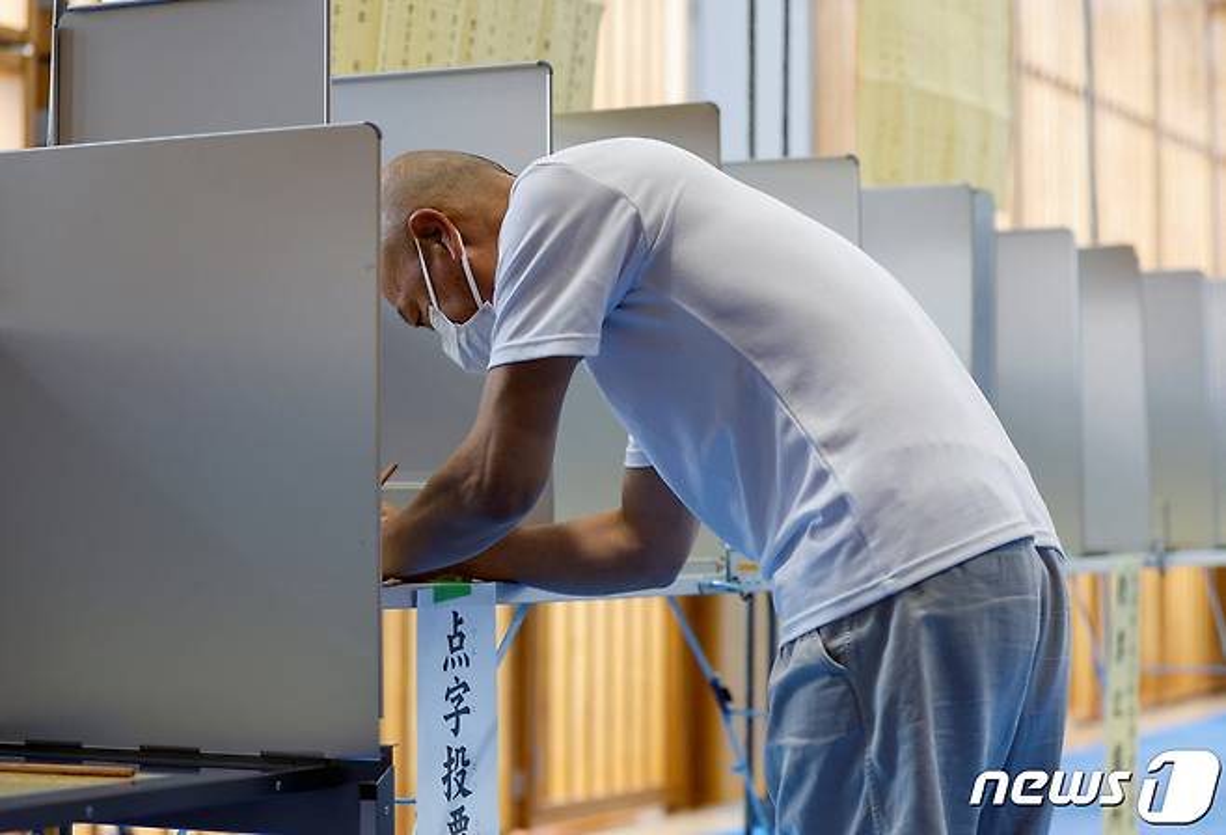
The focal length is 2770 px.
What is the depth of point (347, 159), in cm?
263.8
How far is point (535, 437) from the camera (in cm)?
275.3
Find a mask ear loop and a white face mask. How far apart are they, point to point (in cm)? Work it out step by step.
Mask ear loop: pixel (468, 271), depth ≈ 288.5 cm
White face mask: pixel (466, 332), depth ≈ 297.3 cm
Gap in the image plane ≈ 6.2 cm
Depth gap = 297.3 - 288.5 = 8.8 cm
Distance = sqrt(gap in the image plane^2 + depth gap^2) = sqrt(6.2^2 + 8.8^2) = 10.8 cm
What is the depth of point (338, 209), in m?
2.641
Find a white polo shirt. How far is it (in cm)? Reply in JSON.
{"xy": [759, 375], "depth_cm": 269.6}
